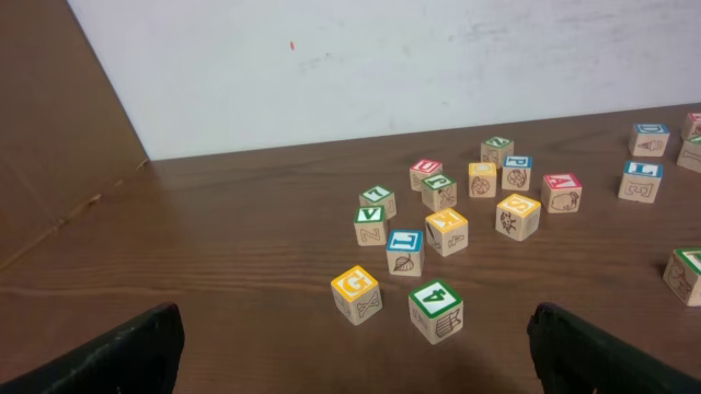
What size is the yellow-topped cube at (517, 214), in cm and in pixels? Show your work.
Physical size ≈ 4.2 cm
Edge pixels: (510, 237), (524, 196)
Apparent size = sqrt((524 - 510)^2 + (237 - 196)^2) = 43 px
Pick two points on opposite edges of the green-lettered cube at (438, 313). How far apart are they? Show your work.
Physical size ≈ 4.0 cm
Edge pixels: (423, 286), (450, 334)
Apparent size = sqrt((450 - 423)^2 + (334 - 286)^2) = 55 px
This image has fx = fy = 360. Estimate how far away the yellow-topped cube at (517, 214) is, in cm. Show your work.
Depth = focal length * physical size / apparent size = 360 * 4.2 / 43 = 35.2 cm
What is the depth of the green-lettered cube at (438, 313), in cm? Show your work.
Depth = focal length * physical size / apparent size = 360 * 4.0 / 55 = 26.2 cm
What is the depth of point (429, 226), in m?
0.345
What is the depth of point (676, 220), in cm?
33.0
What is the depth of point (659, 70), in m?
0.509
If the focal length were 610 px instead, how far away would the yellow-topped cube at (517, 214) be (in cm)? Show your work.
Depth = focal length * physical size / apparent size = 610 * 4.2 / 43 = 59.6 cm
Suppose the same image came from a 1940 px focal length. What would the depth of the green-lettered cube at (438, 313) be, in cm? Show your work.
Depth = focal length * physical size / apparent size = 1940 * 4.0 / 55 = 141.1 cm
